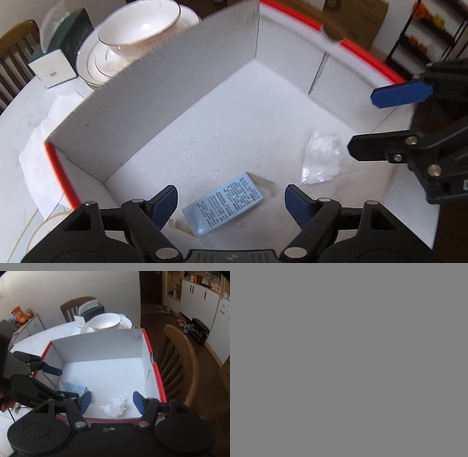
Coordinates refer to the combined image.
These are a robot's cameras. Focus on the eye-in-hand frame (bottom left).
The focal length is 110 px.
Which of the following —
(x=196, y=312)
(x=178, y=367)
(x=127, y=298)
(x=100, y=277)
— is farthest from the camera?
(x=196, y=312)

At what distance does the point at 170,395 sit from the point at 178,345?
8.35 inches

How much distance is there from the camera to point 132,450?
0.038 meters

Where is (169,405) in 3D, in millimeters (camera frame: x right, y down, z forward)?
(49, 32, 80)

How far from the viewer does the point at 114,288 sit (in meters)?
0.919

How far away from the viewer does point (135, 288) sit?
93.2 centimetres

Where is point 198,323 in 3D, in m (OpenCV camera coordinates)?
(1.401, -0.752, 1.214)

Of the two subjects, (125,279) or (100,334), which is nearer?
(100,334)

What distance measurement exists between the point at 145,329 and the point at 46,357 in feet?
5.827

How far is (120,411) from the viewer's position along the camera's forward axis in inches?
8.42

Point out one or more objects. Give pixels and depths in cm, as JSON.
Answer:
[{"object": "plastic bag", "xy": [115, 407], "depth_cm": 21.9}]

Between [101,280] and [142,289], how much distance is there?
187.0cm

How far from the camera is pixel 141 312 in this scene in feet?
7.035

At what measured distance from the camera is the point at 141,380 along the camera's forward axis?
285 mm

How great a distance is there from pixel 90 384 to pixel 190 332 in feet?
6.727

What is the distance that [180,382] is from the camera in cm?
35.6

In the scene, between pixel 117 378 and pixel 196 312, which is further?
pixel 196 312

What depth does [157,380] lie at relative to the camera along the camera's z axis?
0.545 feet
